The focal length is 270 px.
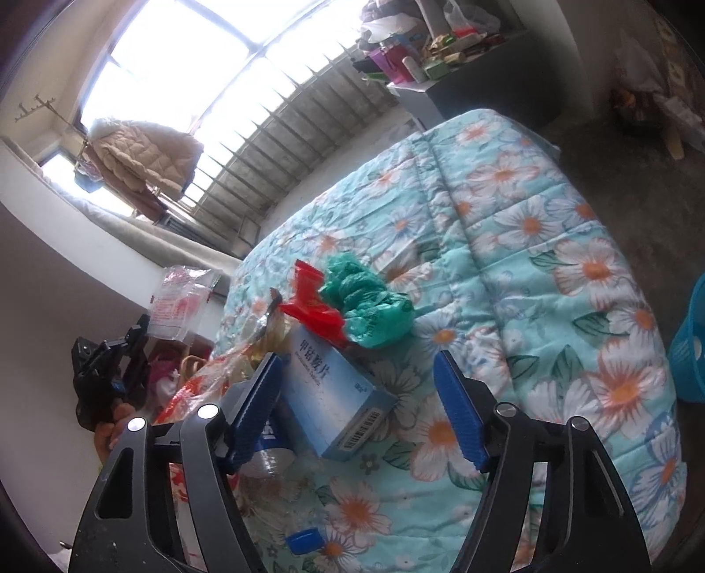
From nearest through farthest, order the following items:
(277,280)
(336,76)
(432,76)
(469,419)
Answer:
(469,419) → (277,280) → (432,76) → (336,76)

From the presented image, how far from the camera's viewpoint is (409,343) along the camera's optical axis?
0.684ft

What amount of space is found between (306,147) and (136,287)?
1.616 meters

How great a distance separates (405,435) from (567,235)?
0.200 m

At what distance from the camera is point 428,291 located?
0.224 meters

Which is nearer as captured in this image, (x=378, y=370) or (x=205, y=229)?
(x=378, y=370)

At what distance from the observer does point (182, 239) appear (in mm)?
1352

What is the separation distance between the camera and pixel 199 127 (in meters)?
1.569

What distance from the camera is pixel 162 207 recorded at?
1.401 m

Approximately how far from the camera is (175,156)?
1.380m

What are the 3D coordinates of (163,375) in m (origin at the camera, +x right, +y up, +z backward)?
(-0.980, -0.424, -1.035)

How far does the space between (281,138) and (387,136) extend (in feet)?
2.874

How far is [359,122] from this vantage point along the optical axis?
1853 millimetres

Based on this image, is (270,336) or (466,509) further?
(270,336)

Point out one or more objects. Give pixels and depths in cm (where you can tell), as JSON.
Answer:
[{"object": "light blue medicine box", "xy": [339, 397], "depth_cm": 19.0}, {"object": "blue basket", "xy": [690, 348]}, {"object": "floral quilt", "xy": [551, 247], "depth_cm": 17.3}, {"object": "crumpled green bag", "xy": [372, 306]}, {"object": "clear bottle", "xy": [269, 463]}, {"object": "blue cap", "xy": [304, 540]}]

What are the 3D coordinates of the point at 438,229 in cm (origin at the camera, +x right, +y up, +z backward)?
(7.4, 5.7, -24.6)

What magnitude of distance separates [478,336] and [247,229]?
2.261 metres

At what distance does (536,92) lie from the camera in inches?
25.33
